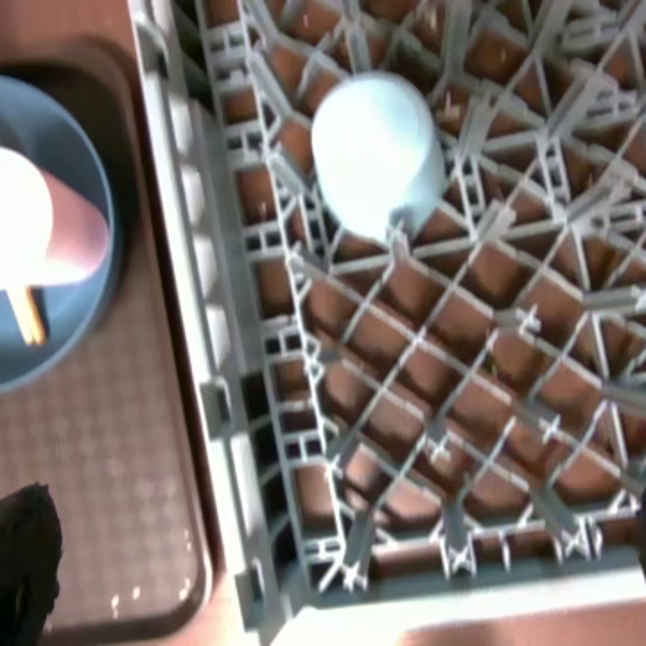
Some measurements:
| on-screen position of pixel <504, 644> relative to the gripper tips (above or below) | Below. |
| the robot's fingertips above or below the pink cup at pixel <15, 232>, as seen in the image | Below. |
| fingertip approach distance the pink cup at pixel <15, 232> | 9 inches. |
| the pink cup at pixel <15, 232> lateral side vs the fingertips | Left. |
